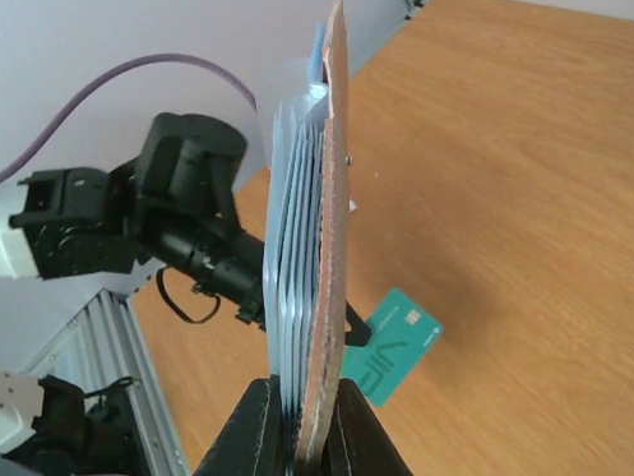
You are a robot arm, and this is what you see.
distance camera the spot at pixel <204, 234> Depth: 39.5 centimetres.
whats closer to the camera the spot at pixel <338, 129> or the spot at pixel <200, 277> Pretty sure it's the spot at pixel <338, 129>.
What is the depth value of the spot at pixel <59, 27>? It's about 62.2 centimetres away.
Find out if the spot at pixel <392, 352> is farther than 30 centimetres from the camera
Write 1 for yes and 0 for no. 1
I need the actual distance from the spot at pixel <392, 352> to the spot at pixel <338, 129>, not the on-screen one. Somewhere around 33.7 centimetres.
the depth at the spot at pixel <143, 290>? 78.9 centimetres, roughly.
What's the distance to the spot at pixel <628, 350> from the camera position? Estimated at 39.5 centimetres.
Measure the straight-line distance from the spot at pixel <628, 350> to the spot at pixel <200, 277>. About 33.7 centimetres apart.
